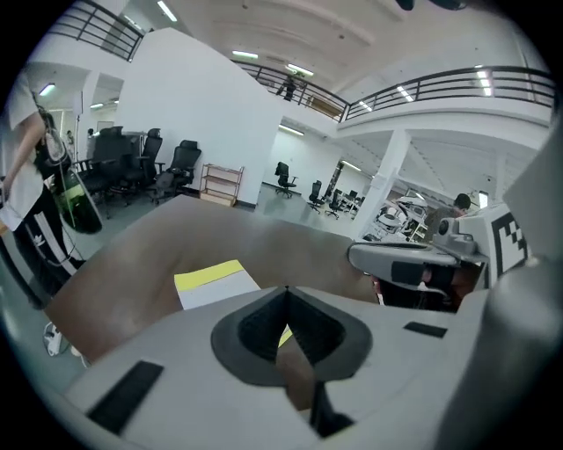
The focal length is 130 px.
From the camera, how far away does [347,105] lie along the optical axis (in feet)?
10.71

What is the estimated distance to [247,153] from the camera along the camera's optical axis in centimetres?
229.5

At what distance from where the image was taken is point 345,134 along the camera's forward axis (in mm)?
3187

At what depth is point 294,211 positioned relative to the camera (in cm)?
375.2

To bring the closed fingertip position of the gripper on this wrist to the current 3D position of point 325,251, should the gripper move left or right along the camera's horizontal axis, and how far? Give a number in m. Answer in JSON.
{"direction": "right", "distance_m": 0.207}

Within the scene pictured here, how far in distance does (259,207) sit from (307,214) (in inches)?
60.25

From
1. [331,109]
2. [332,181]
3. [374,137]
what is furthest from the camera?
[332,181]

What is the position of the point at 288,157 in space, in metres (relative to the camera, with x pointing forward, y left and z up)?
(4.988, -0.228, 2.576)

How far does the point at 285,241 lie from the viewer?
2.041 ft

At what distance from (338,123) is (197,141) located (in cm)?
400.6

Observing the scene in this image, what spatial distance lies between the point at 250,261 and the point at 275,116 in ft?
8.84

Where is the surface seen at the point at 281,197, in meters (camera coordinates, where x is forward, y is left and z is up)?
(4.569, 0.076, 0.867)

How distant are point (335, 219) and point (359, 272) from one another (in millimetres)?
4638

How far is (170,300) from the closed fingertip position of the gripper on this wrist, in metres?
0.31

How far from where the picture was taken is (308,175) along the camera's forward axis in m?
5.41

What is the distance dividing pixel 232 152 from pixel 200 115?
38.30 inches

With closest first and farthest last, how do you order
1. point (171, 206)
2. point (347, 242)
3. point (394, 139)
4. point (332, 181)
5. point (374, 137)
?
point (171, 206)
point (347, 242)
point (394, 139)
point (374, 137)
point (332, 181)

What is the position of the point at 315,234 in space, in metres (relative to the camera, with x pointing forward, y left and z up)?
(0.800, -0.197, -0.075)

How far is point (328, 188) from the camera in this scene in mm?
5846

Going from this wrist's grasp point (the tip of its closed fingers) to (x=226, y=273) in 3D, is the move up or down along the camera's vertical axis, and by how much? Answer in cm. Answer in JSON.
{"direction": "down", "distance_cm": 9.3}

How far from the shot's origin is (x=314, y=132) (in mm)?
4447

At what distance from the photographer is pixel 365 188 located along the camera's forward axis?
20.271 feet

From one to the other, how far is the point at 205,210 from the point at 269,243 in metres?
0.37

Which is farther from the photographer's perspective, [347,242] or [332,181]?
[332,181]

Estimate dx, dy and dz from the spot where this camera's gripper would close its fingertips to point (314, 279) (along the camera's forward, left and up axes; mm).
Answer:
(347, -106, -156)

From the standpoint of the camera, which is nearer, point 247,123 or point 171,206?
point 171,206
